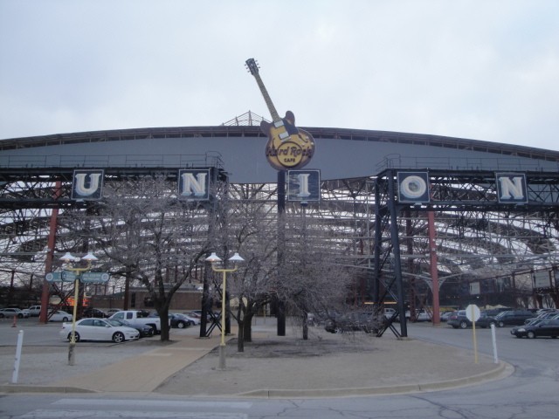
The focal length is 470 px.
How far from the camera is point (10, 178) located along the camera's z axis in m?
31.5

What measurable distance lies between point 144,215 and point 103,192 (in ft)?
24.7

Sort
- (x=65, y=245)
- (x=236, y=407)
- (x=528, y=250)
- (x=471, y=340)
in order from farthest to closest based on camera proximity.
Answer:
(x=528, y=250), (x=65, y=245), (x=471, y=340), (x=236, y=407)

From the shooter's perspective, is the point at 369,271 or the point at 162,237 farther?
the point at 369,271

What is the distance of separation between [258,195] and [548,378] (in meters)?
34.0

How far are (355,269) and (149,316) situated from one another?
71.7 feet

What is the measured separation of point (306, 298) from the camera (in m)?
21.0

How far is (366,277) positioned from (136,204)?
41394 mm

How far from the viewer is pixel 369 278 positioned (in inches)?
2537

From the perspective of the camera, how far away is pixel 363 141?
45875mm

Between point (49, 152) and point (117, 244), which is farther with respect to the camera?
point (49, 152)

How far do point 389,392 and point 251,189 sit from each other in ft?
113

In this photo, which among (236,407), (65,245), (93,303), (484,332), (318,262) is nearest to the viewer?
(236,407)

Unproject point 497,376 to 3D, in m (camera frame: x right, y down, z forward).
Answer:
(6.49, 4.98, 13.99)

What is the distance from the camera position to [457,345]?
79.7 ft

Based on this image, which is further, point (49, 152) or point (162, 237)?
point (49, 152)

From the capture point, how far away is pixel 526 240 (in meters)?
52.2

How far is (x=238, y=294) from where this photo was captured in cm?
1969

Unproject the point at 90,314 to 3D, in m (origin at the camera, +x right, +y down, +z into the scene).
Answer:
(-19.89, 11.07, 49.44)

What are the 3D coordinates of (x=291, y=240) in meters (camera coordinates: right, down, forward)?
(0.54, 1.42, 21.53)

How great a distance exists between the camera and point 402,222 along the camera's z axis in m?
54.9

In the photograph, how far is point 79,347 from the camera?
21.5 m

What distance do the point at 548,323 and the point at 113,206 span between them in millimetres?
27071
